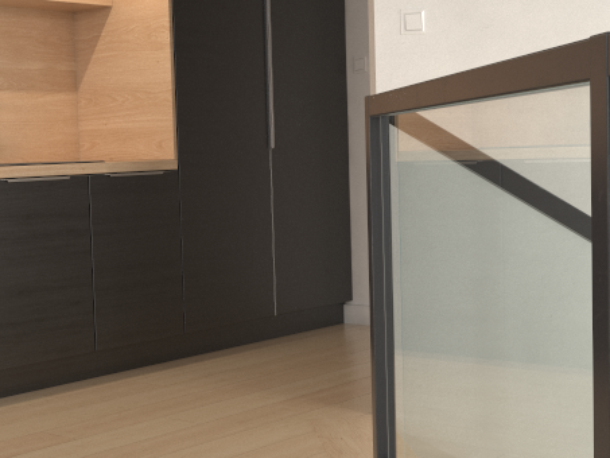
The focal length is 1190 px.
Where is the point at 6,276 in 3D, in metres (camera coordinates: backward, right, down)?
(-4.26, -1.08, 0.17)

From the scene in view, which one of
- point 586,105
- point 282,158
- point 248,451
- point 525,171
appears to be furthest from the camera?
point 282,158

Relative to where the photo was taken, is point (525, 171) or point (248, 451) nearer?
point (525, 171)

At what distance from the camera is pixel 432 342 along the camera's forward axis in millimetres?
2365

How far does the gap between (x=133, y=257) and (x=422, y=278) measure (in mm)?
2501

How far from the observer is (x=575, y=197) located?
152 centimetres

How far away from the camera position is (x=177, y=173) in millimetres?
4950

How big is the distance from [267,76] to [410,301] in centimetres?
297

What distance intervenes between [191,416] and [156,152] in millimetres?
1429

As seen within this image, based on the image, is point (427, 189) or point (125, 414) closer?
point (427, 189)

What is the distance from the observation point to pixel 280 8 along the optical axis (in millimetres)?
5458

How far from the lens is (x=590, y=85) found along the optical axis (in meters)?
1.39

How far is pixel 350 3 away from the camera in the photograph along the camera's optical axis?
583 cm

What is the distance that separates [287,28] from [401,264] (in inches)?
120

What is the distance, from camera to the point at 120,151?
5134 millimetres

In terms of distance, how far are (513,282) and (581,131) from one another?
0.37 metres

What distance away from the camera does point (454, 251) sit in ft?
7.10

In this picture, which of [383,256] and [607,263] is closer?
[607,263]

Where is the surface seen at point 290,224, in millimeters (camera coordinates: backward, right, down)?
(-5547, -70, -22)

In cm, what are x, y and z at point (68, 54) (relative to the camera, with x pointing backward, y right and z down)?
(-524, -105, -77)

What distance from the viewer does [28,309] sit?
14.3ft

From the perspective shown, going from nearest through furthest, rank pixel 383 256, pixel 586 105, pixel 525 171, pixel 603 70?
1. pixel 603 70
2. pixel 586 105
3. pixel 525 171
4. pixel 383 256

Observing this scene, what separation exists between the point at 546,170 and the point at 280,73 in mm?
3908
